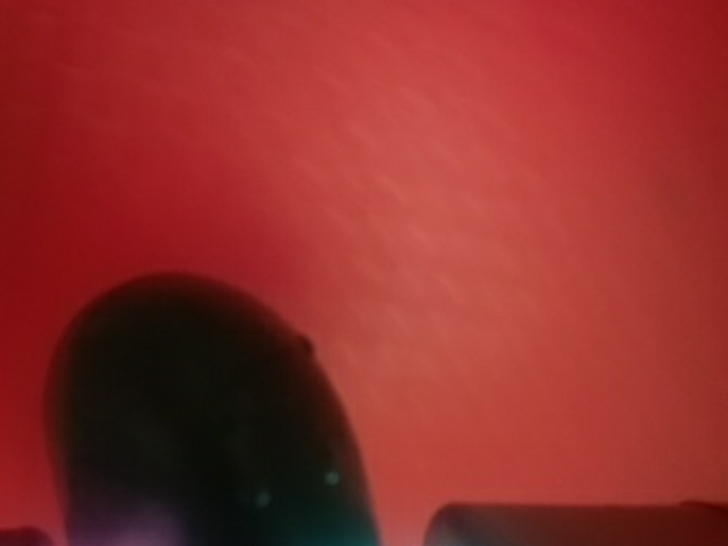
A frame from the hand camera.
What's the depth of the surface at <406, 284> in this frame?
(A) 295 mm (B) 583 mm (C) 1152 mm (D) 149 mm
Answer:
(D) 149 mm
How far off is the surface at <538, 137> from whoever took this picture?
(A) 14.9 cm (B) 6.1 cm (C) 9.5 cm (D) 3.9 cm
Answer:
(A) 14.9 cm
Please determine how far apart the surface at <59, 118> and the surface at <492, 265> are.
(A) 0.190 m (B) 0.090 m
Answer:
(B) 0.090 m
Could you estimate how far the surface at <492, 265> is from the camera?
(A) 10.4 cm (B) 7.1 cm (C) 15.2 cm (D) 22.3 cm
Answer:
(C) 15.2 cm
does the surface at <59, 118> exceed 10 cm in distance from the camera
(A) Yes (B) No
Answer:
(A) Yes
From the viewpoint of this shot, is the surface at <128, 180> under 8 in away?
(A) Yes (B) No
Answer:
(A) Yes
